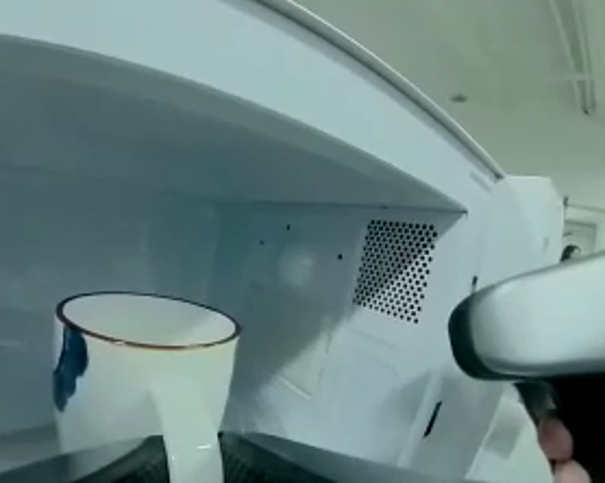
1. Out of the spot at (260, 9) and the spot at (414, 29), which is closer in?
the spot at (260, 9)
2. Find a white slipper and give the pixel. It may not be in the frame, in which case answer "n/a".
n/a
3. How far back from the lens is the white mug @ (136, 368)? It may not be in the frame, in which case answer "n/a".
around 89mm
